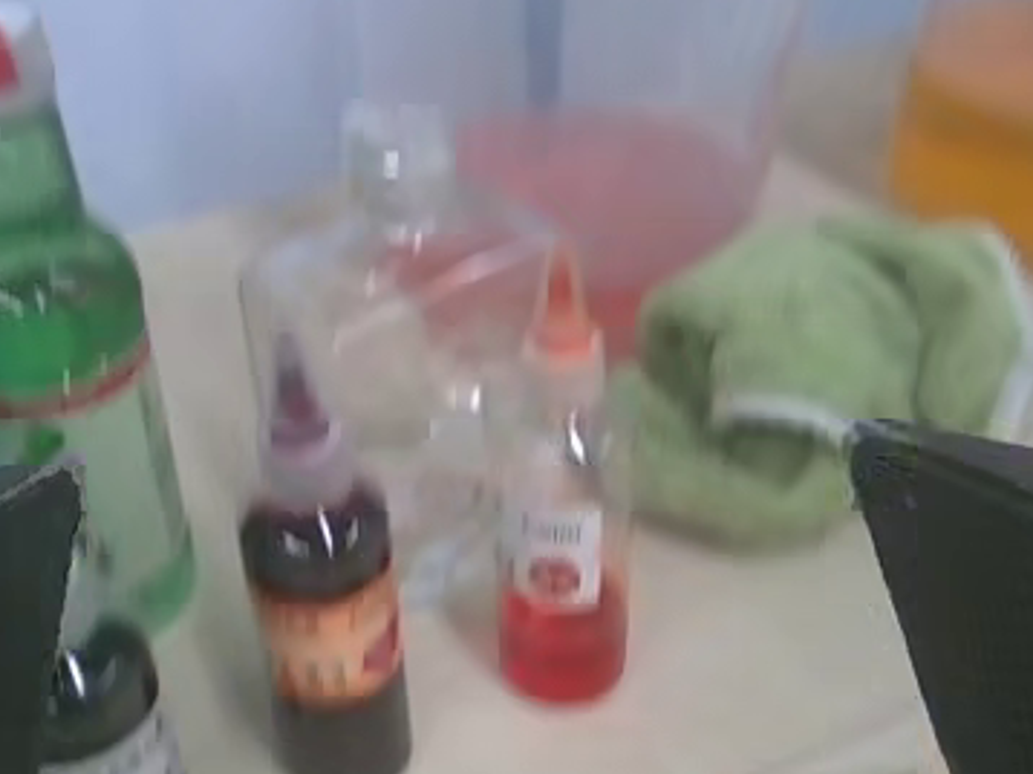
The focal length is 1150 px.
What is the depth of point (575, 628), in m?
0.316
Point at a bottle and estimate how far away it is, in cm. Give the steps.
Location: (315, 529)
Edge pixels: (246, 573), (390, 556)
Span in pixels = sqrt((390 - 246)^2 + (573 - 556)^2) = 145 px
Real span ≈ 3.5 cm
Distance from the camera = focal length * real span / span in pixels = 1150 * 3.5 / 145 = 27.8 cm
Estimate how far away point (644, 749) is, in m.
0.323
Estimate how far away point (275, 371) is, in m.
0.263
